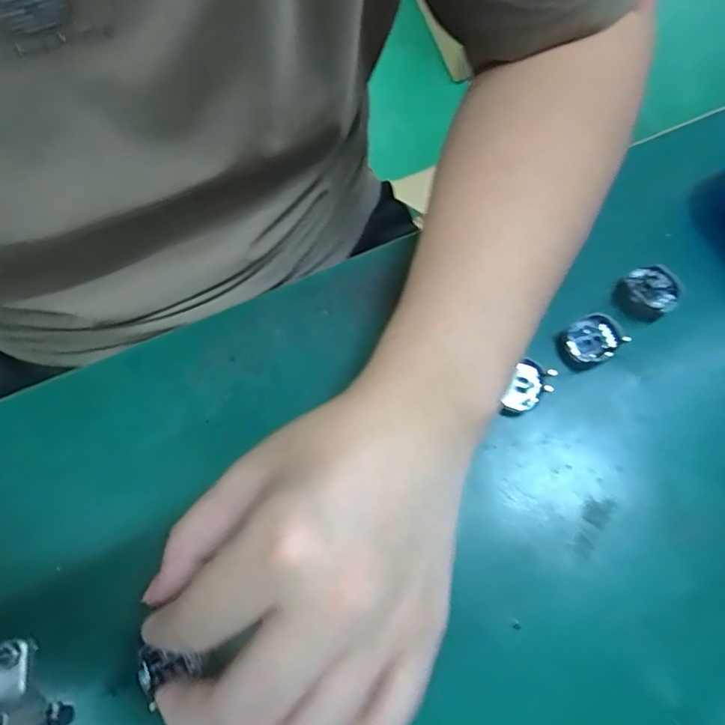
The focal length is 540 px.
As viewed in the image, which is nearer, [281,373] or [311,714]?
[311,714]

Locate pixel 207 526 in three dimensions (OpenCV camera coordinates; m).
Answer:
(-0.060, 0.063, 0.208)

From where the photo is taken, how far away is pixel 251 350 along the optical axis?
11.09 inches

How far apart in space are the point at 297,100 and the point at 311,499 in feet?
0.595

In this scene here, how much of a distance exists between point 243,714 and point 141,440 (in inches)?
5.60

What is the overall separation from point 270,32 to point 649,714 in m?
0.329

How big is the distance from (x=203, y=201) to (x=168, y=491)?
14.8 centimetres

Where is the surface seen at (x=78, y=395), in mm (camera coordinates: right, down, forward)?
(-137, 16, 258)

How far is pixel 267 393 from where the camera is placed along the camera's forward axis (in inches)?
10.83

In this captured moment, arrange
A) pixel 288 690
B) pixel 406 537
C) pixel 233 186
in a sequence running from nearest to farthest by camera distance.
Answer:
pixel 288 690 → pixel 406 537 → pixel 233 186

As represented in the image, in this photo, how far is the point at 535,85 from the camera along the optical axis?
0.259m

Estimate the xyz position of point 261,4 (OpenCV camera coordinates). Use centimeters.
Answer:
(-3.7, -13.1, 19.7)

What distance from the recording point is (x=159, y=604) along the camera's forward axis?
0.674 feet

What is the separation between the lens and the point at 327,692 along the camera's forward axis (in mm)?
165

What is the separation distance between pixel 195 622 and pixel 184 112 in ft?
0.637

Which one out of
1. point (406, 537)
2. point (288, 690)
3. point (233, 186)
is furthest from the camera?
point (233, 186)

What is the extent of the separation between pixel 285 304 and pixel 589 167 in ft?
0.543

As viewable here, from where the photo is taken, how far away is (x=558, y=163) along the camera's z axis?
9.93 inches

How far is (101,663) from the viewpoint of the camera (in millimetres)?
234

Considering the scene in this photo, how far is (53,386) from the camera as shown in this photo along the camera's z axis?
0.255 metres

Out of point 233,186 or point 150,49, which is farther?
point 233,186

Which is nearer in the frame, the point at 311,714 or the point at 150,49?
the point at 311,714

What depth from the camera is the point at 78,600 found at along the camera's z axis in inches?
9.44
